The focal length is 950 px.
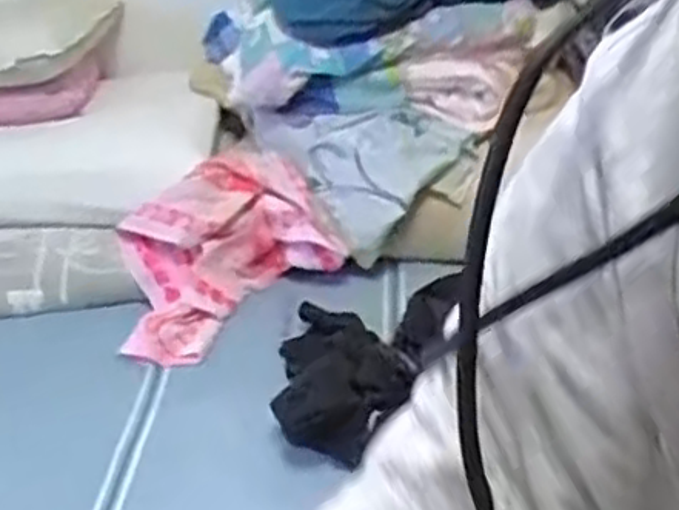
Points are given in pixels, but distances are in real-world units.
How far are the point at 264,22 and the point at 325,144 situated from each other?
0.711 ft

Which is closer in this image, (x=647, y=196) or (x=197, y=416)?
(x=647, y=196)

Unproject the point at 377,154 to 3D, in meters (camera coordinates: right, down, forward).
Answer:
(0.059, -0.153, 1.466)

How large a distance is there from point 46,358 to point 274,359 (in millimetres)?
395

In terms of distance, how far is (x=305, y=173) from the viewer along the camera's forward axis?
1.475 meters

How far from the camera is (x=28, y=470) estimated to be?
1.557m

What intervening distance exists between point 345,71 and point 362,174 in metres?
0.158

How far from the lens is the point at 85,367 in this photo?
1544 mm

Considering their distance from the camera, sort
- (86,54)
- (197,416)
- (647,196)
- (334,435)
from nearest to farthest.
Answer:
1. (647,196)
2. (334,435)
3. (197,416)
4. (86,54)

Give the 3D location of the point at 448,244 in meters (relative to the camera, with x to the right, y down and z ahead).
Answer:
(0.170, -0.017, 1.486)

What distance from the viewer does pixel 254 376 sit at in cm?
134.2

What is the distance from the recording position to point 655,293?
0.207m

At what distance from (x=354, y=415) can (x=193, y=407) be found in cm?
26.9

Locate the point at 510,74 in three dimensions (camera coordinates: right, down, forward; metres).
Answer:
(0.256, -0.270, 1.434)

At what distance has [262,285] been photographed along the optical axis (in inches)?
58.56

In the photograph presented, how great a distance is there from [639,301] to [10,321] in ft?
4.453

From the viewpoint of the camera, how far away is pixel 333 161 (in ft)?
4.844

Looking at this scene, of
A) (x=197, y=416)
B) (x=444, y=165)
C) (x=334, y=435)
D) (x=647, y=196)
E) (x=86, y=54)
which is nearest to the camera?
(x=647, y=196)

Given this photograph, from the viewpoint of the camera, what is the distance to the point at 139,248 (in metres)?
1.450

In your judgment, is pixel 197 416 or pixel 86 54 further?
pixel 86 54

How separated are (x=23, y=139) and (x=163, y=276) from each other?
1.126ft

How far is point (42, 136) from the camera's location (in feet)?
5.241

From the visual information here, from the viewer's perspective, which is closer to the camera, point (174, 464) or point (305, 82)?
point (174, 464)
